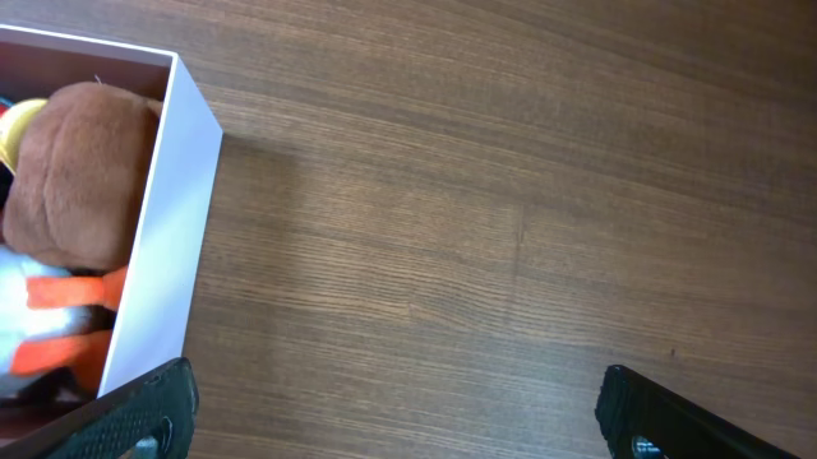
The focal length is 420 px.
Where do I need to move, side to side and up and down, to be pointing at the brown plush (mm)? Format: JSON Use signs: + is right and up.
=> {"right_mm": -158, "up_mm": 23}
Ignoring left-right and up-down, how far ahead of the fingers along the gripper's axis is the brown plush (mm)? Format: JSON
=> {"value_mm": 128}
